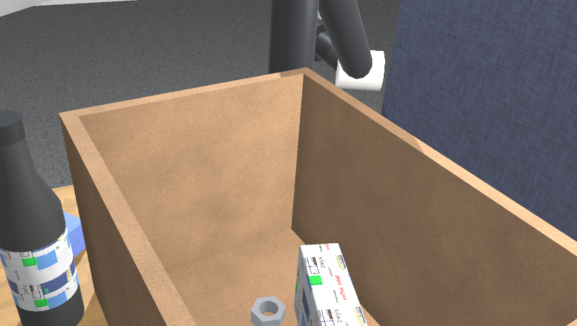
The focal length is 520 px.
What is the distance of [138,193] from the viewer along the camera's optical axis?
20.49 inches

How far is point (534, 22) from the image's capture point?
59.4 cm

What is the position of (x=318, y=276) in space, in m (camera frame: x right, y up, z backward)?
(0.028, -0.106, -0.481)

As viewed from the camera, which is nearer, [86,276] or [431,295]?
[431,295]

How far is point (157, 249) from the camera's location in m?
0.570

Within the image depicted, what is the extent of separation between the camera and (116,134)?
47.6 cm

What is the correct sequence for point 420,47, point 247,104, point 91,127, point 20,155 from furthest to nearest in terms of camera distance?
point 420,47, point 247,104, point 91,127, point 20,155

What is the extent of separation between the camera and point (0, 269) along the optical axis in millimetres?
588

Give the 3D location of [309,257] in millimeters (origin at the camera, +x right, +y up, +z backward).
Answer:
(21, -92, -502)

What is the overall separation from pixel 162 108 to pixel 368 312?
0.306 m

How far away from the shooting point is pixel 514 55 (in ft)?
2.059

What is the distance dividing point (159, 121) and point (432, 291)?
29.6 cm

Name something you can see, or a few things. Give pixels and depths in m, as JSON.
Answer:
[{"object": "nut", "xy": [270, 307], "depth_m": 0.551}]

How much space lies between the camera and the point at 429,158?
0.425 meters

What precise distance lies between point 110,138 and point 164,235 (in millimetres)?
139

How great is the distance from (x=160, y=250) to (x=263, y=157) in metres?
0.154

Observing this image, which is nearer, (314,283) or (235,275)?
(314,283)

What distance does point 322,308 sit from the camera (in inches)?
17.70
